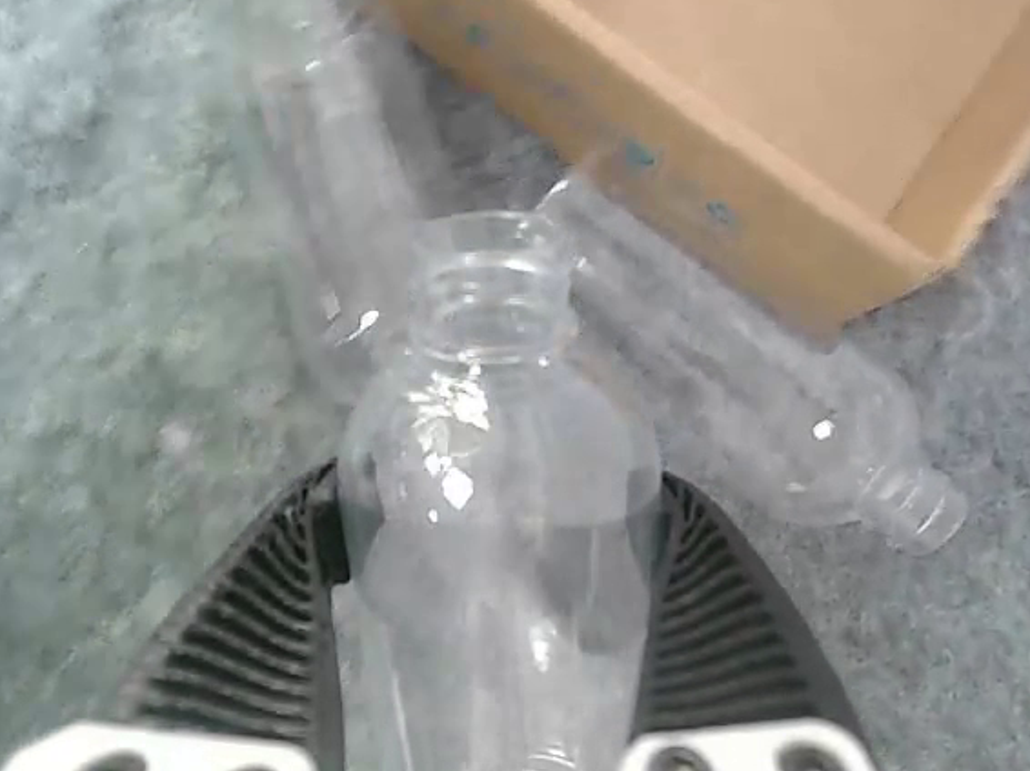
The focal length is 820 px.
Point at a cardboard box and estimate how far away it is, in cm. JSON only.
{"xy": [825, 104], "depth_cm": 22.1}
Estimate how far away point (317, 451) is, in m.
0.193
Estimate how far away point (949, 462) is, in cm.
20.3
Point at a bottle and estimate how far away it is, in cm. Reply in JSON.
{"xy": [534, 517], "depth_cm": 11.9}
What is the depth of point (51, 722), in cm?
17.9
